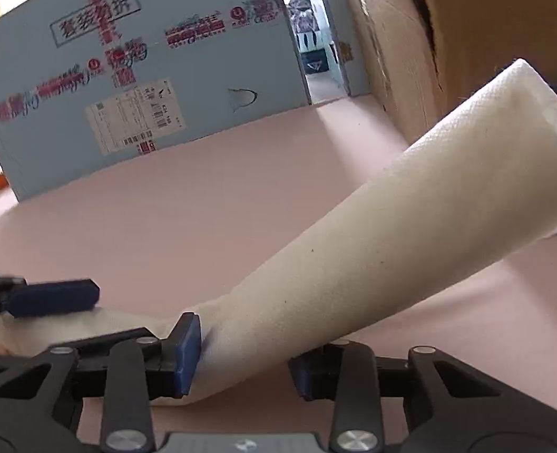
the bag at (479, 167) distance to camera:
72 millimeters
range to point (312, 46):
648 millimeters
point (363, 256) or point (144, 137) nearer camera:
point (363, 256)
